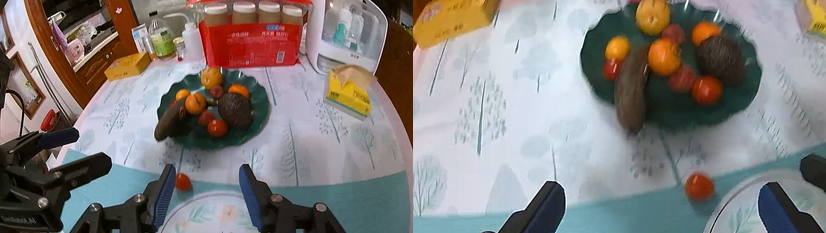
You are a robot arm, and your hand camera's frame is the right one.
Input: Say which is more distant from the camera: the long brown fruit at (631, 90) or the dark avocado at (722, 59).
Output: dark avocado
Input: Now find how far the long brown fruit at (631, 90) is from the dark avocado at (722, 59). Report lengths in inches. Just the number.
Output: 4.6
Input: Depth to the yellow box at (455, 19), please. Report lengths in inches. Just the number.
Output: 13.5
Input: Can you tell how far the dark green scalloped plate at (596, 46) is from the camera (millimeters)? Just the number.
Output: 338
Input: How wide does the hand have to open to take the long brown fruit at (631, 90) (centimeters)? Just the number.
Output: 3.1
